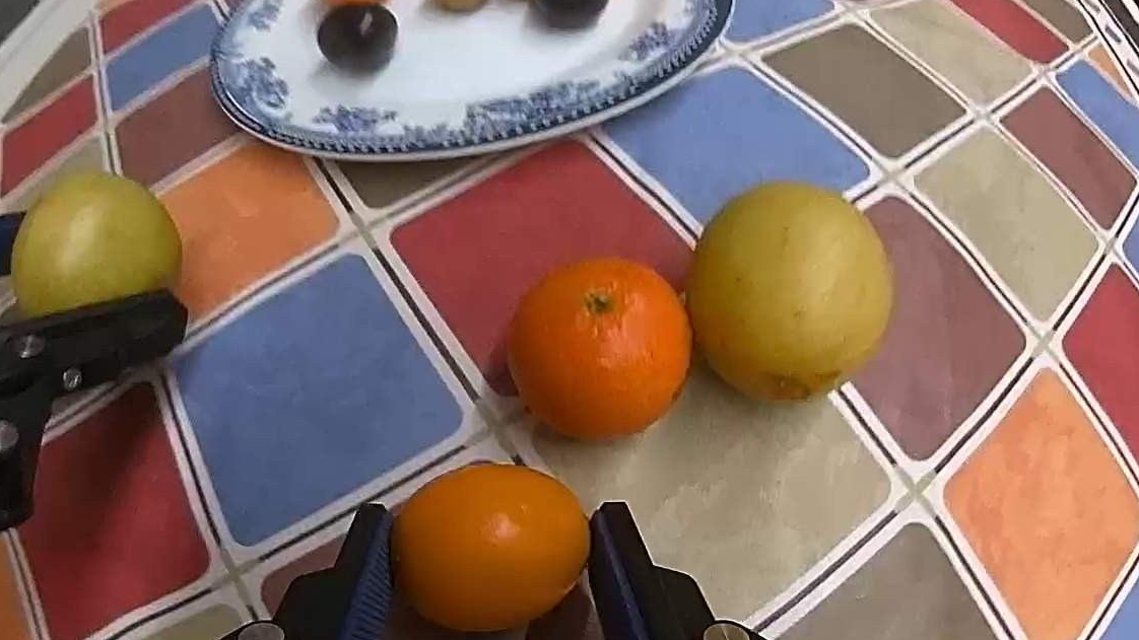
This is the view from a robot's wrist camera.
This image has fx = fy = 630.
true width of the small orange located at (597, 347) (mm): 40
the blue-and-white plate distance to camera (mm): 203
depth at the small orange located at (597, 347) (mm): 124
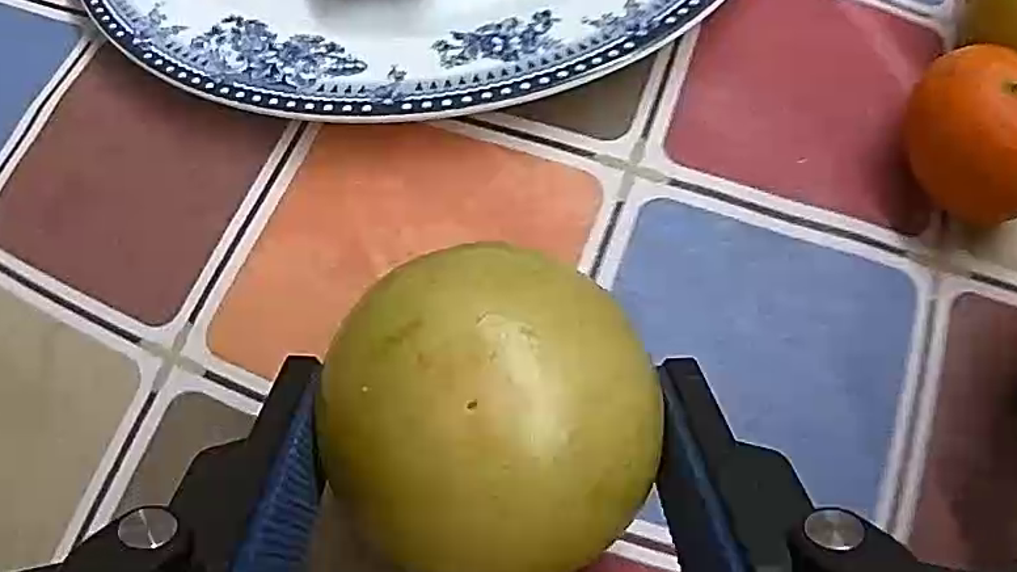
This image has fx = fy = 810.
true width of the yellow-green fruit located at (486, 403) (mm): 44
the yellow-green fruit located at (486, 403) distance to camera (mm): 88
